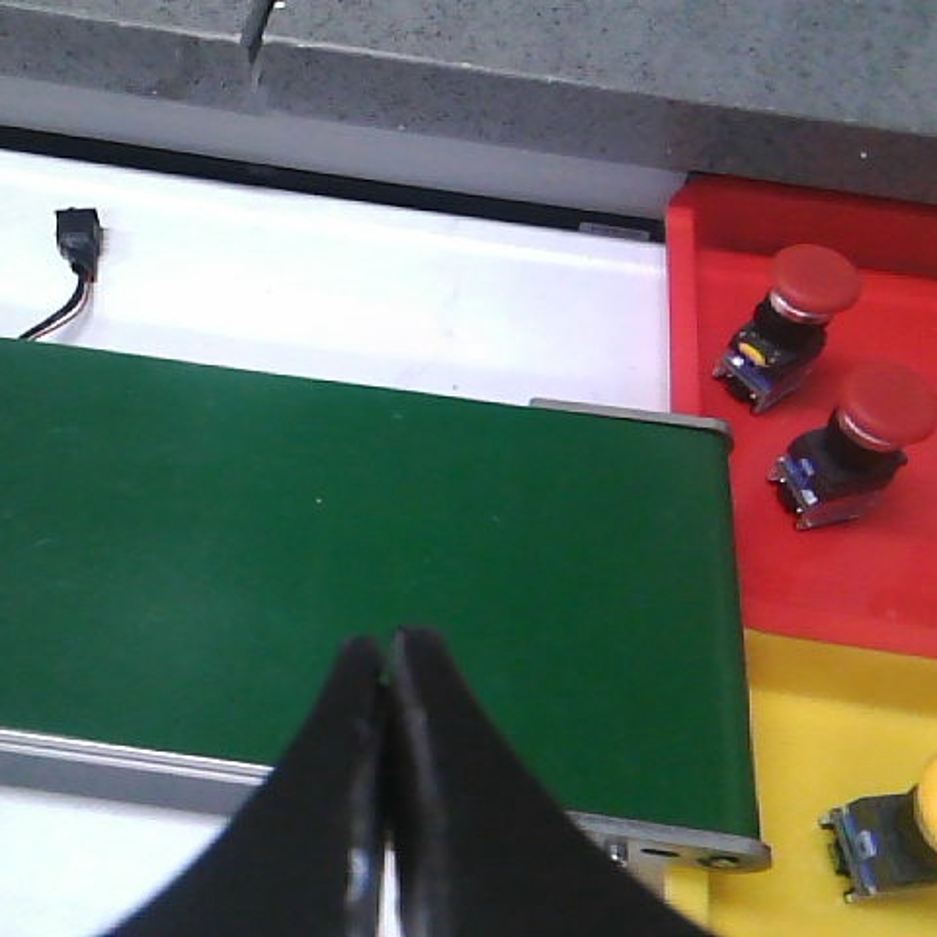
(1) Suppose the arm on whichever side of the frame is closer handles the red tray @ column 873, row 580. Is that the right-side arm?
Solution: yes
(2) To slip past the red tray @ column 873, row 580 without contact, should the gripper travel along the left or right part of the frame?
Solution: left
